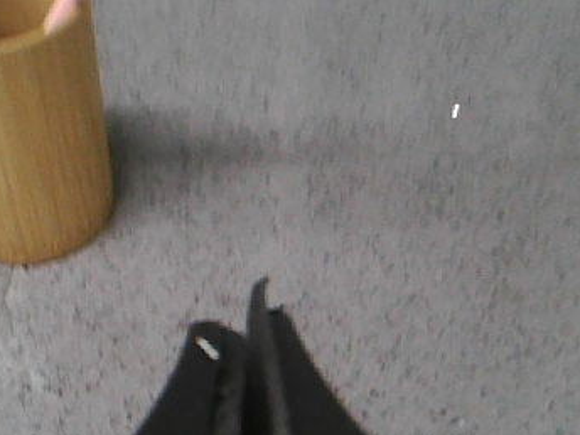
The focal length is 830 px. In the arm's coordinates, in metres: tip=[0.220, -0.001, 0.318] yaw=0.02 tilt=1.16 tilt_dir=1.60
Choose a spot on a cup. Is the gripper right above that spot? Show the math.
Cup: pixel (5, 96)
Where the gripper would land: below the image
Gap right in the image ≈ -0.094 m
Gap up in the image ≈ 0.188 m
Image right, in the arm's axes = (cos(yaw), sin(yaw)) = (cos(0.02), sin(0.02)) = (1.000, 0.020)
Image up, in the arm's axes = (-sin(yaw), cos(yaw)) = (-0.020, 1.000)
Move = gap right × image right + gap up × image up = -0.094 × (1.000, 0.020) + 0.188 × (-0.020, 1.000) = (-0.098, 0.186) m
Goal = tip + move = (0.220, -0.001) + (-0.098, 0.186) = (0.122, 0.185) m
Distance to move = √((-0.098)² + 0.186²) = 0.210 m
Lined up (within 0.02 m)? 0.210 ≥ 0.02, so no
